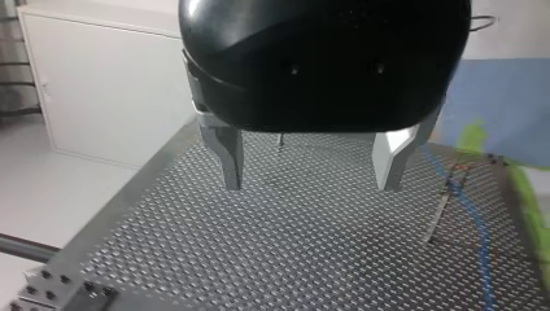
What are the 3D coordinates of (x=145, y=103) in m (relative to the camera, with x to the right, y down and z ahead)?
(-0.592, -0.287, 1.750)

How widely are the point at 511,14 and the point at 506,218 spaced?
690 millimetres

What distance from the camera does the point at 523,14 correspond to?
1.154 metres

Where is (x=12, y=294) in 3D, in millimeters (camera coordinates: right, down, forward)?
(-957, 456, 1410)

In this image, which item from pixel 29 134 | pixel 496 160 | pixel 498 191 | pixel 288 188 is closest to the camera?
pixel 288 188

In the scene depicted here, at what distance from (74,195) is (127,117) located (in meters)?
0.427

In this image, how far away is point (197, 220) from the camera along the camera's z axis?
71.2 centimetres

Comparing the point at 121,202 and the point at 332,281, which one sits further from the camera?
the point at 121,202

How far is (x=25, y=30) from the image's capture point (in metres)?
1.695

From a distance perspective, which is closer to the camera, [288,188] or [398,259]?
[398,259]

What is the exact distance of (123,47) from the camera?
1.626 meters

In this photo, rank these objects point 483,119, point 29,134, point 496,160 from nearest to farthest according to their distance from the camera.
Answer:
point 496,160 → point 483,119 → point 29,134

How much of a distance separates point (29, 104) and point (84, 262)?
2011mm

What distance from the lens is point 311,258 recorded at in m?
0.663

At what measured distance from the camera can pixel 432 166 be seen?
0.957 meters

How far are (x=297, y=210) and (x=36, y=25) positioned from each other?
1.552 m

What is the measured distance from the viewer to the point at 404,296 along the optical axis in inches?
24.31

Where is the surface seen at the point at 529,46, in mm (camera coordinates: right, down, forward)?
(762, -371, 1200)

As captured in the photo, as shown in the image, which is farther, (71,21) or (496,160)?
(71,21)

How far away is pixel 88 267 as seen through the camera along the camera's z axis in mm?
600

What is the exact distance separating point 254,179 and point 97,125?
134.5 cm

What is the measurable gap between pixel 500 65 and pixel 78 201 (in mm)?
1744

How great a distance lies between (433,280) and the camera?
65.0 centimetres
